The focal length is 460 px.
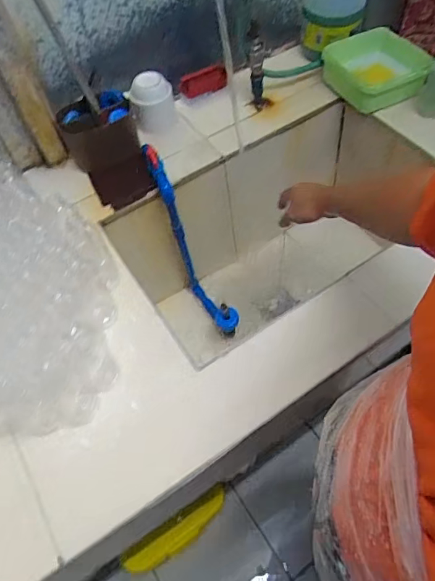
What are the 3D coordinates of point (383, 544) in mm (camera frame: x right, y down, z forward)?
(123, 187, 337)

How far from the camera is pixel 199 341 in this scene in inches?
47.60

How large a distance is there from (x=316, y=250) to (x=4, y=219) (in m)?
0.88

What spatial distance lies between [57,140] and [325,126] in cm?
66.3

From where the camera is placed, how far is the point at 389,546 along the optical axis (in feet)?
1.09

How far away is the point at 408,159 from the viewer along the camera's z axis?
1.13 meters

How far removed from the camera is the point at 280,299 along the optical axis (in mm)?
1324

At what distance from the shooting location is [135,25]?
1.04 metres

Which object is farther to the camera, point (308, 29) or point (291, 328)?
point (308, 29)

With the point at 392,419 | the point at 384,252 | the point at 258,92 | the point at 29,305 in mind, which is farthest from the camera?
the point at 258,92

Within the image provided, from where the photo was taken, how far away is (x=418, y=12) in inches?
57.64

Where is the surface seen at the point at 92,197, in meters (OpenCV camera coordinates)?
(-0.273, -0.205, 1.002)

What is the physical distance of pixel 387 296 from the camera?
2.627 feet

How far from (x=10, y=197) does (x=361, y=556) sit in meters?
0.74

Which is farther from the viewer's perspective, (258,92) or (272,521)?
(272,521)

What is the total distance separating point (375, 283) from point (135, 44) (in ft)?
2.56

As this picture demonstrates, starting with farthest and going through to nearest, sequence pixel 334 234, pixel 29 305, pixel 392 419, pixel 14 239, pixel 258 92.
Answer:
pixel 334 234
pixel 258 92
pixel 14 239
pixel 29 305
pixel 392 419

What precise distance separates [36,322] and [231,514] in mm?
1083

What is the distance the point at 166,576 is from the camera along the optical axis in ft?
4.38

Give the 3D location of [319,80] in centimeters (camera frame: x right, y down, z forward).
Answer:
(26.6, -54.6, 117.1)

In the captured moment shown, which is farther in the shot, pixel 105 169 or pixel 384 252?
pixel 105 169

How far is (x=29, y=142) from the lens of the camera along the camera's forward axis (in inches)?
41.11

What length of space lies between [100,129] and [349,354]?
70.8cm
